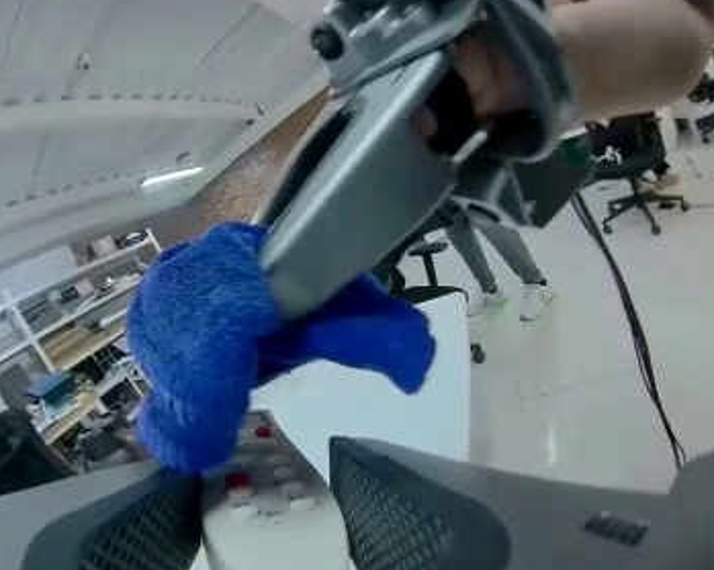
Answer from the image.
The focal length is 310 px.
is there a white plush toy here no
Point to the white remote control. x=277, y=550
